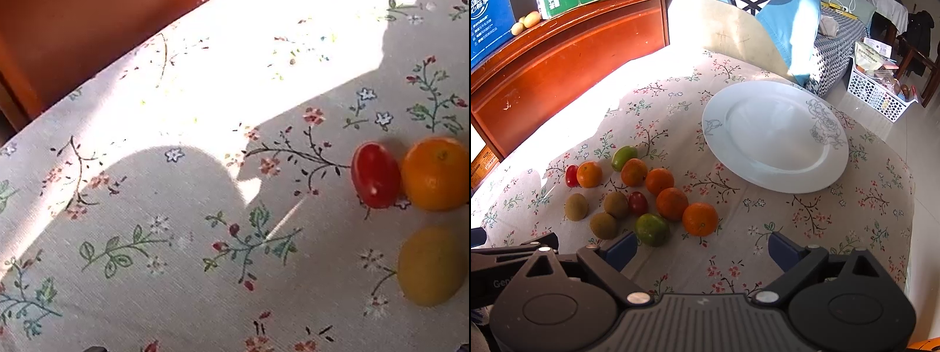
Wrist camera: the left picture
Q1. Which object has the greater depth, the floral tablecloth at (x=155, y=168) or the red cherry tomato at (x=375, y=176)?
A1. The floral tablecloth.

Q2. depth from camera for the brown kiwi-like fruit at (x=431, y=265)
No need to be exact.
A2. Approximately 196 mm.

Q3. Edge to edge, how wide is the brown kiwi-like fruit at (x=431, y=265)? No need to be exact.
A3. Approximately 28 mm.

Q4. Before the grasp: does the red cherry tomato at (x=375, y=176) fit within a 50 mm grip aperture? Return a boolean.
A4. True

